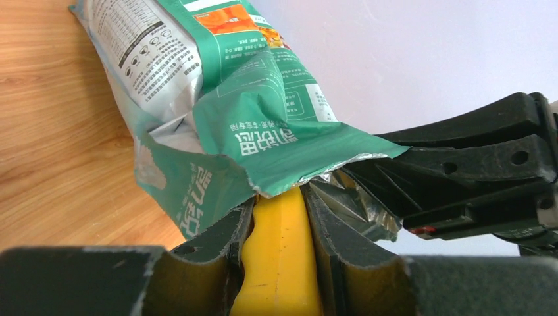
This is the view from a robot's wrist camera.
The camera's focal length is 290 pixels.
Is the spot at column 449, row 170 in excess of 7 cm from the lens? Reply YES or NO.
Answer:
YES
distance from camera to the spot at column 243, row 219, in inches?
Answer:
4.1 in
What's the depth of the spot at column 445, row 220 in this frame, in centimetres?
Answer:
18.4 cm
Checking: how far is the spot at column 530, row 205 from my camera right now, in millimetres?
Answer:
155 mm
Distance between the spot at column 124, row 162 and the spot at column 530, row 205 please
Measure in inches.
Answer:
14.0 in
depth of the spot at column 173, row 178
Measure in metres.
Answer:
0.183 m
